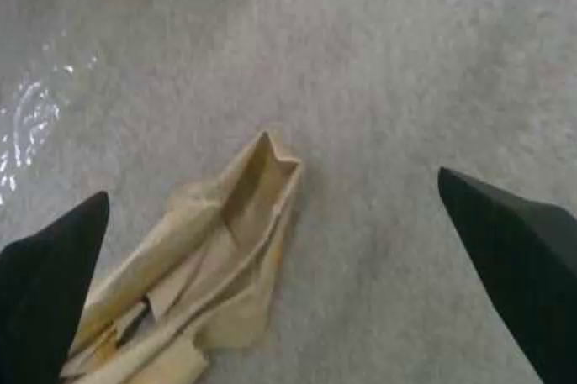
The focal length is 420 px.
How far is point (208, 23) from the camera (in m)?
0.285
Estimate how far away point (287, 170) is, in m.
0.221
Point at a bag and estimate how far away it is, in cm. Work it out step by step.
Pixel: (201, 286)
Opposite edges: (120, 265), (213, 351)
Apparent size = √((213 - 120)² + (351 - 265)²) = 127 px
True size ≈ 6.3 cm
Distance from the camera = focal length × true size / apparent size = 420 × 6.3 / 127 = 20.8 cm
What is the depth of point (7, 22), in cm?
31.2
